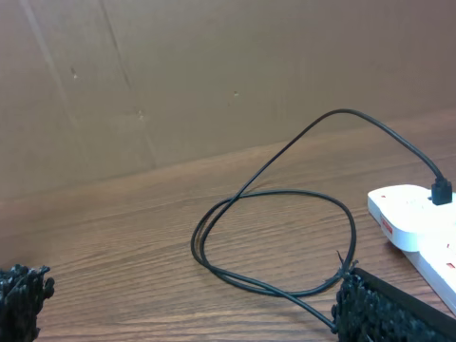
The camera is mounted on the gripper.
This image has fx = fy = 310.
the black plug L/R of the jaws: Right.
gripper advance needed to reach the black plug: 16.2 cm.
